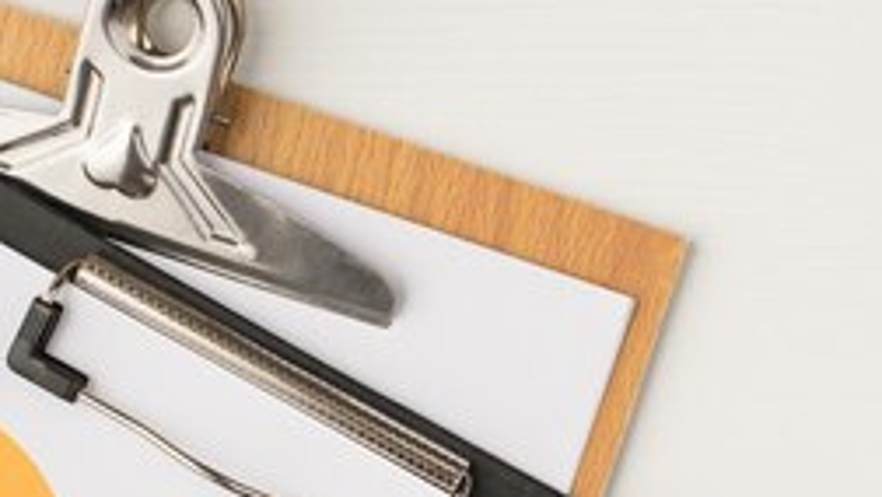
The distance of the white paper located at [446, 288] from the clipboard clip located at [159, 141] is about sixty-four millimetres.
